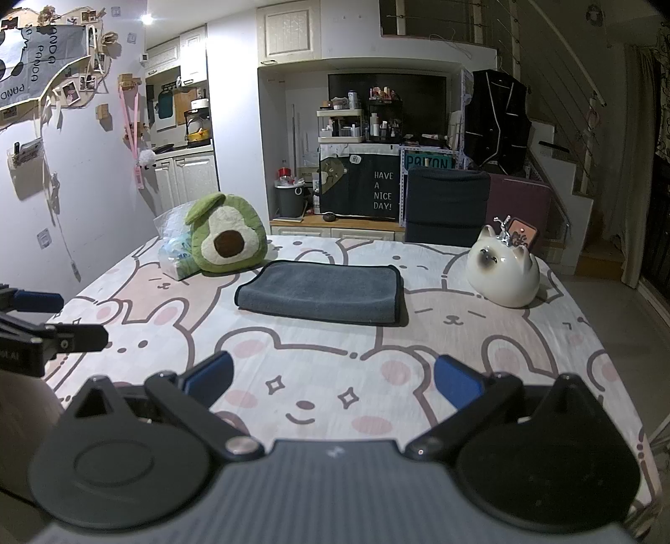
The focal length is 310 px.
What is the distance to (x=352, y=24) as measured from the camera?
1534mm

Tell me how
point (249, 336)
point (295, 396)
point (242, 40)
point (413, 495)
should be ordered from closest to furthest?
point (413, 495) < point (295, 396) < point (249, 336) < point (242, 40)

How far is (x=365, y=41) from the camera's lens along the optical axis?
62.71 inches

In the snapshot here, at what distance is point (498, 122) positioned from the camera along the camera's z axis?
1652mm

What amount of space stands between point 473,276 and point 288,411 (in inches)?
17.43

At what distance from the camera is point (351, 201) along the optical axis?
2349mm

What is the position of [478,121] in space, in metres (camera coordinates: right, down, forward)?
(0.950, -1.076, 1.702)

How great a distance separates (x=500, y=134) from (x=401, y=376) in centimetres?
197.4

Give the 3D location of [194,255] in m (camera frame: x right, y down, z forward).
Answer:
(-0.318, -0.065, 0.657)

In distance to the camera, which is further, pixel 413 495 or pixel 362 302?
pixel 362 302

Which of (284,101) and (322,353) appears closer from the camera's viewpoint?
(322,353)

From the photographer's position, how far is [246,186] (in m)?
2.349

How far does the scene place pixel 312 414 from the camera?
368 mm

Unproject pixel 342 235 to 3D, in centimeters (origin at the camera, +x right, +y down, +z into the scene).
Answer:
(6.1, -37.7, 239.4)

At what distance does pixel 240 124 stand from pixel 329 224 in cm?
106.5

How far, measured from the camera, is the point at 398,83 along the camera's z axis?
6.762ft

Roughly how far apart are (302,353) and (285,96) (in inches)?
100.74

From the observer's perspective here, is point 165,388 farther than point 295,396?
No

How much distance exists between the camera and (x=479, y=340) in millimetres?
469

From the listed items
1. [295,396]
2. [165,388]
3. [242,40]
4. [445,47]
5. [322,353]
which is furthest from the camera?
[242,40]

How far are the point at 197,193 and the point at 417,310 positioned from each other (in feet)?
8.276

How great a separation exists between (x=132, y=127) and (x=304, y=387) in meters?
1.279

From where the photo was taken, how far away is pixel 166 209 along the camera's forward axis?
2.640 metres
